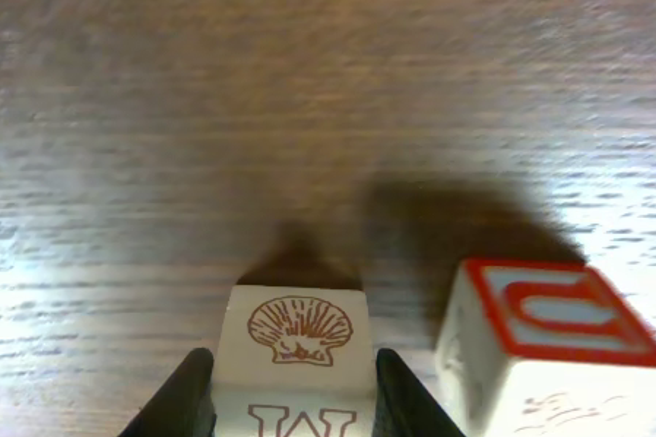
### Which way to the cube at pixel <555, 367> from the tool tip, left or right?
Right.

